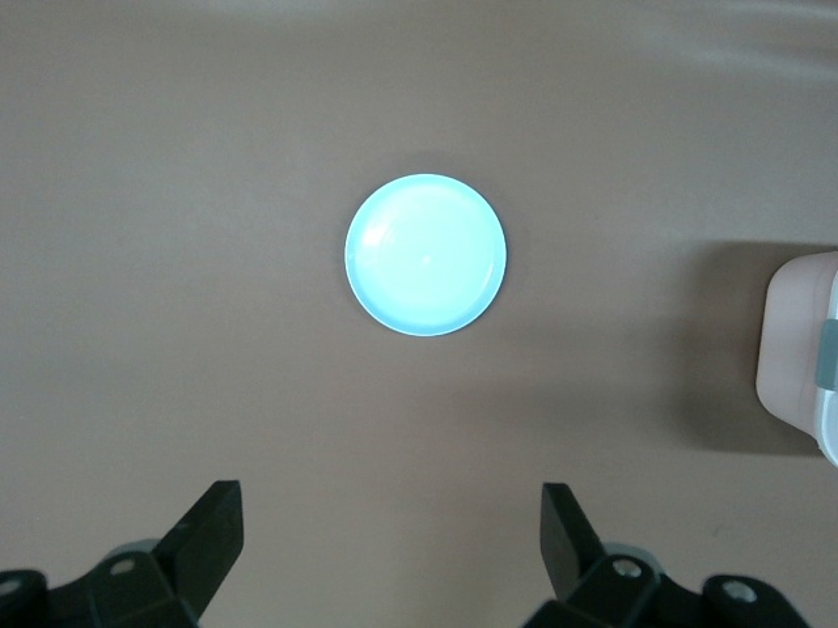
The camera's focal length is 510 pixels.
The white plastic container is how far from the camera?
52.6 cm
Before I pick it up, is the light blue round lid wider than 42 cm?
No
